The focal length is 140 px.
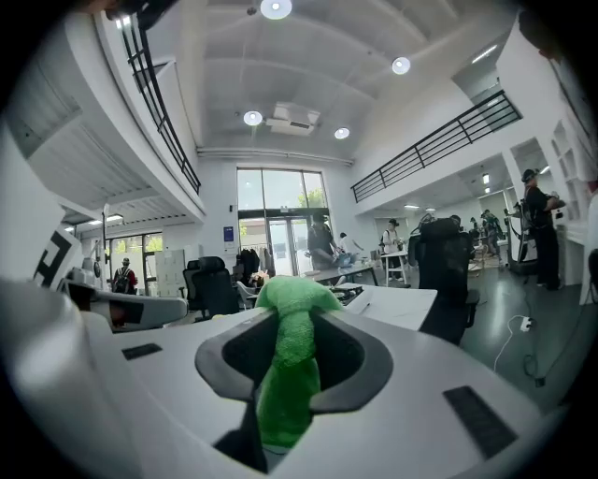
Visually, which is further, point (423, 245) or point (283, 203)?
point (283, 203)

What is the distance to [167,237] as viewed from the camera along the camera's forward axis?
11.149 feet

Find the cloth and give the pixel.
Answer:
(288, 374)

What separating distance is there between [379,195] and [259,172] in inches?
177.37

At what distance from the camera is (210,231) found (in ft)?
12.803

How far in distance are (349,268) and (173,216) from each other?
4.998 m

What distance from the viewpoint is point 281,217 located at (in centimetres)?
497.0

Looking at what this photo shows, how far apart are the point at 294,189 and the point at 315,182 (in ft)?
3.353

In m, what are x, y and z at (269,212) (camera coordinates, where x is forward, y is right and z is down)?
(4.837, -0.998, -0.877)

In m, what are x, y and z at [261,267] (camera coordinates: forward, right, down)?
(4.172, -1.124, 0.888)

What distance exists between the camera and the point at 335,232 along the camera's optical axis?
5214mm

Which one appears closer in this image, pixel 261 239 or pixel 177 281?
pixel 177 281

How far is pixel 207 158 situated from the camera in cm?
416.2

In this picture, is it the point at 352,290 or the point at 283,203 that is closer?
the point at 352,290

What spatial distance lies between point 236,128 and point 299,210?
12.207ft

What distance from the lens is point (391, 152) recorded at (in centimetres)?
379.3

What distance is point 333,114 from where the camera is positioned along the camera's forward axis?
407.1 cm

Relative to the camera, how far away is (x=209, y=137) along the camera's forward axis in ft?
12.715
